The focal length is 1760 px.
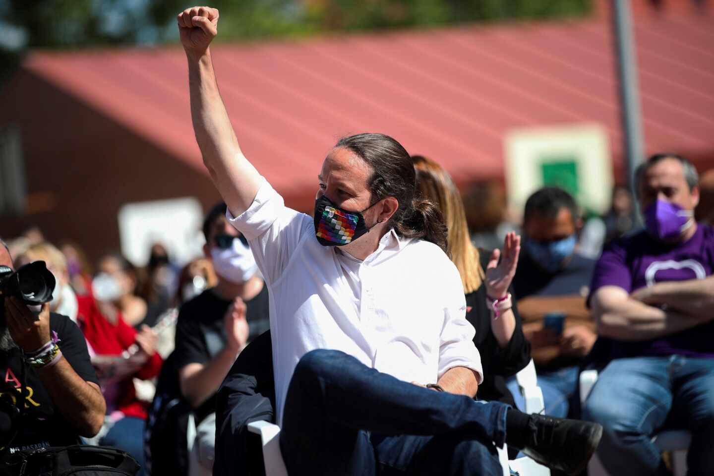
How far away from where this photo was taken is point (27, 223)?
32094 mm

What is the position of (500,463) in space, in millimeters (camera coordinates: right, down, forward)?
(459, 723, 5633)

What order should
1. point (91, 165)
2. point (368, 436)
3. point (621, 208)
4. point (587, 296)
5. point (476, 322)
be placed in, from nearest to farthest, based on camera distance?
point (368, 436), point (476, 322), point (587, 296), point (621, 208), point (91, 165)

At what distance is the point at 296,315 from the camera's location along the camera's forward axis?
5875 mm

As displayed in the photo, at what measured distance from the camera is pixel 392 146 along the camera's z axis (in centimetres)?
624

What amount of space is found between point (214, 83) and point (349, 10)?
70643 mm

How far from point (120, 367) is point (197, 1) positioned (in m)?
55.3

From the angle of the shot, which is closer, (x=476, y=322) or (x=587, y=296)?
(x=476, y=322)

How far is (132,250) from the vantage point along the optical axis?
25031mm

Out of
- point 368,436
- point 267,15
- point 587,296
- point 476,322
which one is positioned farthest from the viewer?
point 267,15

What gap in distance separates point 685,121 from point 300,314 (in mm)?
29375

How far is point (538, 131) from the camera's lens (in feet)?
106

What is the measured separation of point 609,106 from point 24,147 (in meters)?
11.3

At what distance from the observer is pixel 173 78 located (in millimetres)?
31766

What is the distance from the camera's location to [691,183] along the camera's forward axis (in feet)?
29.1

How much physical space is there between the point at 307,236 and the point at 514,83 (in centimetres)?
2985

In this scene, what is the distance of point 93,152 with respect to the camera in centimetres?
3036

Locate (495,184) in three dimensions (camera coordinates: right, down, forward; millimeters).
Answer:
(2187, -841, 27781)

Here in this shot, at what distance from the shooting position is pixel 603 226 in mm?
21031

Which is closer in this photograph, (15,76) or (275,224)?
(275,224)

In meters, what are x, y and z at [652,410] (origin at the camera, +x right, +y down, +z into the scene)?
(1.28, 0.75, 7.65)

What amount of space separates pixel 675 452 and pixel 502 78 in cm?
2835

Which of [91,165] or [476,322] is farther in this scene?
[91,165]
